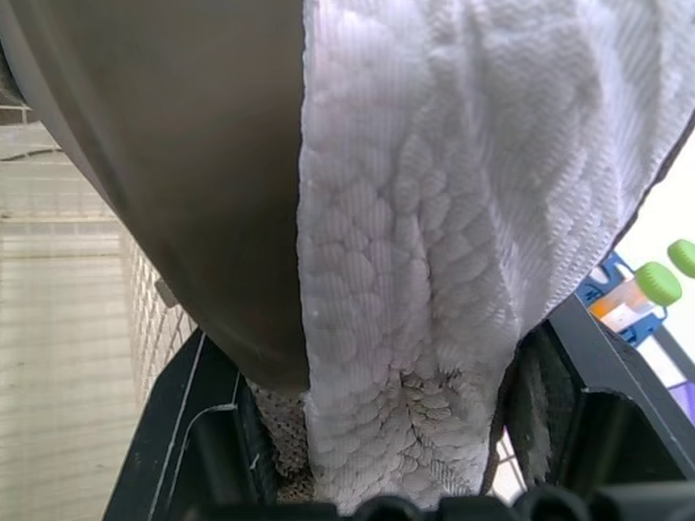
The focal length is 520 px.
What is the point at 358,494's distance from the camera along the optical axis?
0.280 ft

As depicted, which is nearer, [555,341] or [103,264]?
[555,341]

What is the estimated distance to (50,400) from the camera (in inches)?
11.21

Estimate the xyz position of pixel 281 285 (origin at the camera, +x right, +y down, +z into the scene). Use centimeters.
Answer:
(-0.8, 0.3, 6.2)

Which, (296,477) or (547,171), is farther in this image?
(296,477)

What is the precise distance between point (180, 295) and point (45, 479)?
0.27m

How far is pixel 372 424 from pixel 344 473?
11 millimetres

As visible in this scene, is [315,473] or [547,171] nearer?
[547,171]

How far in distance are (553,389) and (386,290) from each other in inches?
1.14

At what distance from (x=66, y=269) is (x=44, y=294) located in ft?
0.07

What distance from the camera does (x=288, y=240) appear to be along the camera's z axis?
59mm

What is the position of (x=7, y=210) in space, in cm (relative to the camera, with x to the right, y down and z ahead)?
(-23.0, -3.4, 33.9)

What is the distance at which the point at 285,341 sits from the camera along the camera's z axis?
0.07 metres

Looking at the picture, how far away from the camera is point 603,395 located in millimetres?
63

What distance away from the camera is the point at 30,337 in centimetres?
30.0

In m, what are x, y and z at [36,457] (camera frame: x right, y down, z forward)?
(-0.165, 0.104, 0.267)

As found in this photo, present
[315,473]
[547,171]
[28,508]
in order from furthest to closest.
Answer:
[28,508], [315,473], [547,171]

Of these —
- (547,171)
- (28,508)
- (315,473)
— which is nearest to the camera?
(547,171)

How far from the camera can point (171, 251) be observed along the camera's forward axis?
0.06 meters

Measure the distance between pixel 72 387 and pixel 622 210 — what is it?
311 millimetres

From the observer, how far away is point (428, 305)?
0.06 metres

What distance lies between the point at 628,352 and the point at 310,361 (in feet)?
0.14

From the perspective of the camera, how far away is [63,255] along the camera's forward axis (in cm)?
33.8
